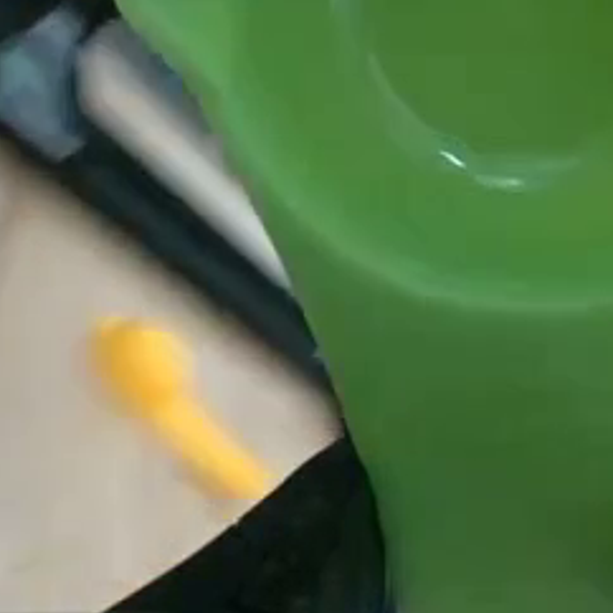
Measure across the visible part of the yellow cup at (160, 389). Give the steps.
Actual span ≈ 11.8 cm
Edges: (111, 316), (235, 499)
Span in pixels = sqrt((235 - 111)^2 + (499 - 316)^2) = 221 px
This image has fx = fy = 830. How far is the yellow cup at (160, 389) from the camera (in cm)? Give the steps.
Distance from the camera = focal length * actual span / span in pixels = 830 * 11.8 / 221 = 44.3 cm
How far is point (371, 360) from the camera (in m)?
0.08
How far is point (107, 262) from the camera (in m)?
0.46
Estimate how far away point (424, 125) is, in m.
0.08
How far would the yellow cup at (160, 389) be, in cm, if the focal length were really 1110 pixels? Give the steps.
Distance from the camera = focal length * actual span / span in pixels = 1110 * 11.8 / 221 = 59.3 cm
